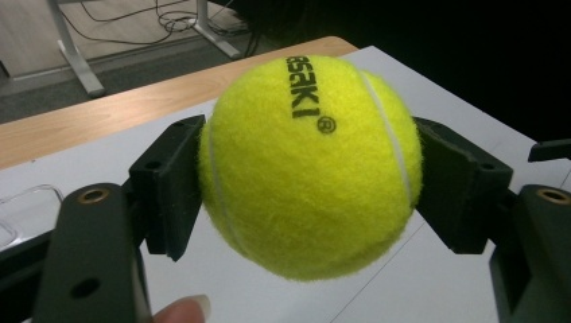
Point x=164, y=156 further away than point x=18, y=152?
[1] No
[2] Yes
1

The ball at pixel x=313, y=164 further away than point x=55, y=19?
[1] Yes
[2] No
2

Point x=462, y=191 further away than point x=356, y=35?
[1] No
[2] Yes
1

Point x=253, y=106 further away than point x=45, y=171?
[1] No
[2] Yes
1

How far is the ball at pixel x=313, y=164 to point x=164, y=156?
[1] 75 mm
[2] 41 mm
2

